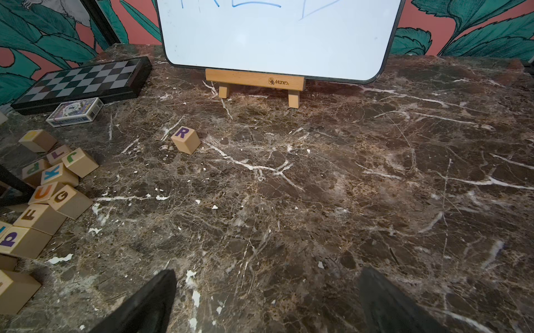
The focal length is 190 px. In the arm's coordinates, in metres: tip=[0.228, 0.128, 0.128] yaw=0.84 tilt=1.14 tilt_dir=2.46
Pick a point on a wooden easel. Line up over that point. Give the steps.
Wooden easel: pixel (288, 82)
Going straight down, the gripper lands at: (276, 304)
Gap right in the image ≈ 0.031 m
Gap up in the image ≈ 0.292 m
Image right, in the arm's axes = (cos(yaw), sin(yaw)) = (cos(0.84), sin(0.84)) = (0.667, 0.745)
Image up, in the arm's axes = (-sin(yaw), cos(yaw)) = (-0.745, 0.667)
Move = gap right × image right + gap up × image up = 0.031 × (0.667, 0.745) + 0.292 × (-0.745, 0.667) = (-0.197, 0.218) m
Goal = tip + move = (0.228, 0.128) + (-0.197, 0.218) = (0.031, 0.346) m
Length of the move = √((-0.197)² + 0.218²) = 0.294 m
Lined up already (within 0.02 m)? 0.294 ≥ 0.02, so no
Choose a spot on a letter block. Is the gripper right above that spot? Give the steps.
Letter block: pixel (186, 140)
Going straight down, the gripper lands at: (276, 304)
Gap right in the image ≈ -0.138 m
Gap up in the image ≈ 0.204 m
Image right, in the arm's axes = (cos(yaw), sin(yaw)) = (cos(0.84), sin(0.84)) = (0.667, 0.745)
Image up, in the arm's axes = (-sin(yaw), cos(yaw)) = (-0.745, 0.667)
Move = gap right × image right + gap up × image up = -0.138 × (0.667, 0.745) + 0.204 × (-0.745, 0.667) = (-0.244, 0.033) m
Goal = tip + move = (0.228, 0.128) + (-0.244, 0.033) = (-0.016, 0.161) m
Length of the move = √((-0.244)² + 0.033²) = 0.246 m
Lined up (within 0.02 m)? 0.246 ≥ 0.02, so no
